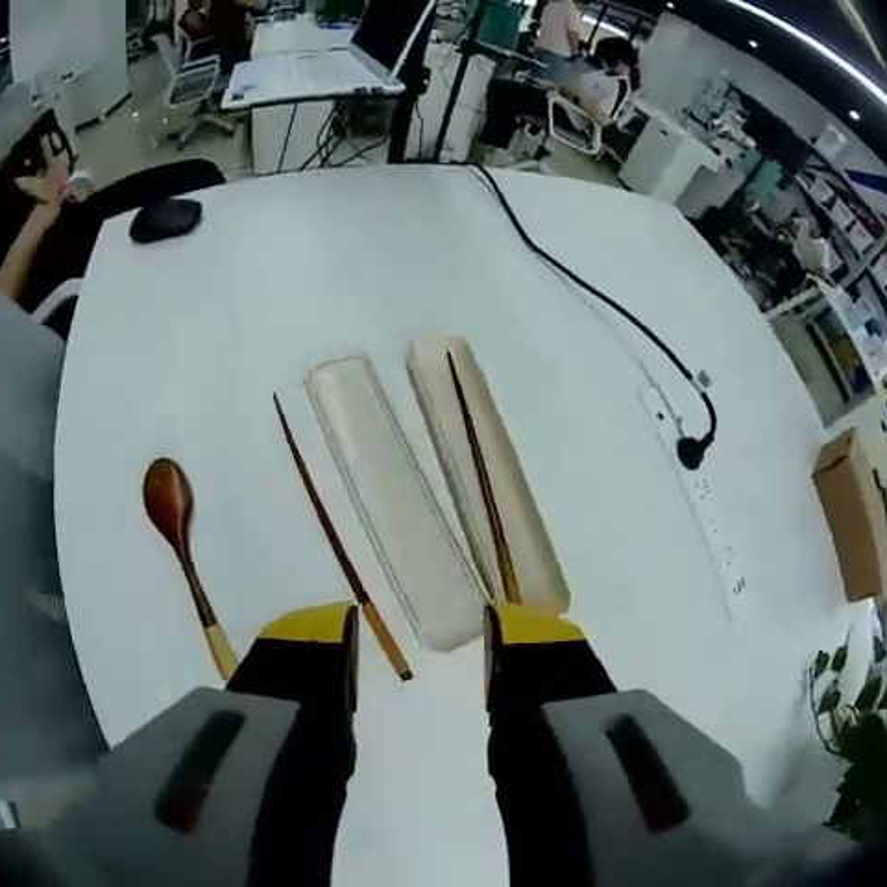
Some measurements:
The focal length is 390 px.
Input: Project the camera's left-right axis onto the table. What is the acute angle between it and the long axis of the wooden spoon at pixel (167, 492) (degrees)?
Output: 66°
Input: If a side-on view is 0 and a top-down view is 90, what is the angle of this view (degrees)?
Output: 62°
